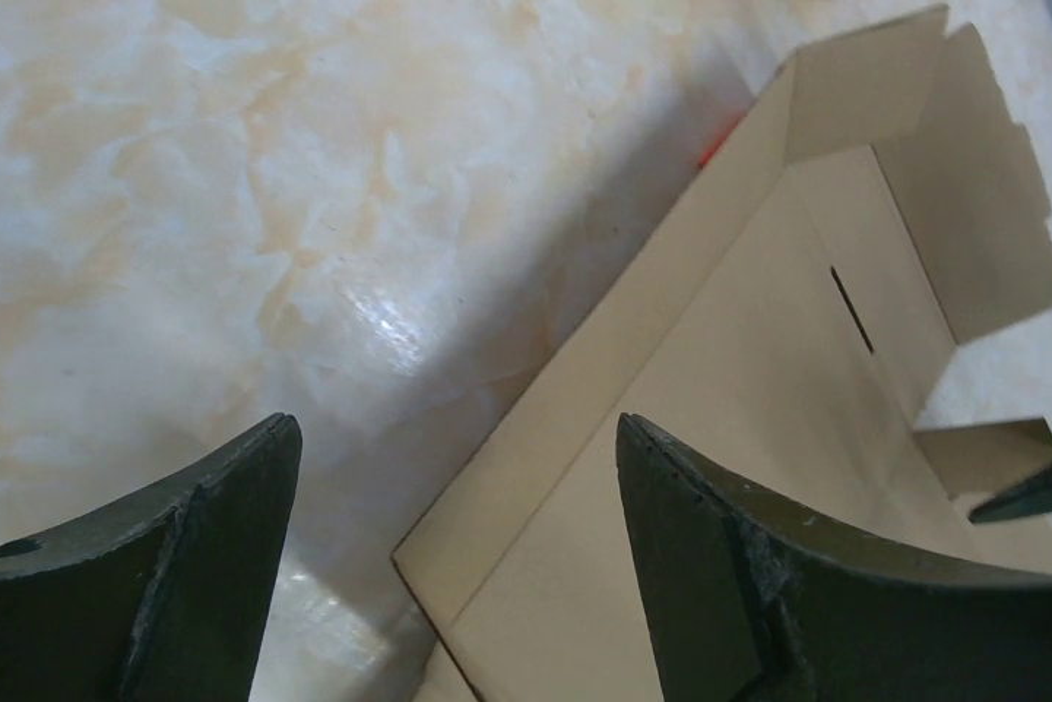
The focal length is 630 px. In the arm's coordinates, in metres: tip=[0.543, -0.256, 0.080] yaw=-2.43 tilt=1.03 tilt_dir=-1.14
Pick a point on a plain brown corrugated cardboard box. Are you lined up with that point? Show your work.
Plain brown corrugated cardboard box: at (865, 204)
Going straight down, the gripper lands at: (379, 428)
Error right in the picture ≈ 0.276 m
Error up in the picture ≈ 0.118 m
Picture right, in the arm's axes = (cos(yaw), sin(yaw)) = (cos(-2.43), sin(-2.43)) = (-0.757, -0.653)
Picture up, in the arm's axes = (-sin(yaw), cos(yaw)) = (0.653, -0.757)
Move = error right × picture right + error up × picture up = 0.276 × (-0.757, -0.653) + 0.118 × (0.653, -0.757) = (-0.132, -0.270) m
Goal = tip + move = (0.543, -0.256) + (-0.132, -0.270) = (0.411, -0.526) m
Distance to move = √((-0.132)² + (-0.270)²) = 0.301 m
Lined up (within 0.02 m)? 0.301 ≥ 0.02, so no
